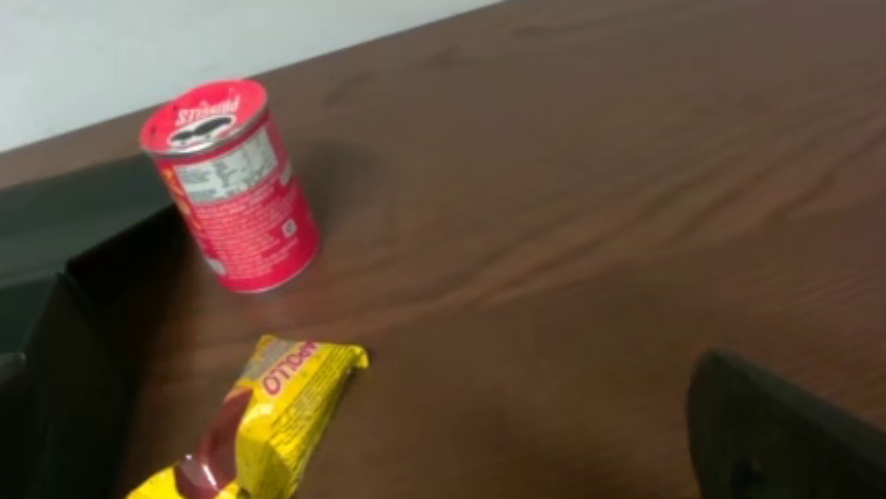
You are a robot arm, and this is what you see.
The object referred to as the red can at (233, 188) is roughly 5 inches long.
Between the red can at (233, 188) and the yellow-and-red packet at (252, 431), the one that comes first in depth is the yellow-and-red packet.
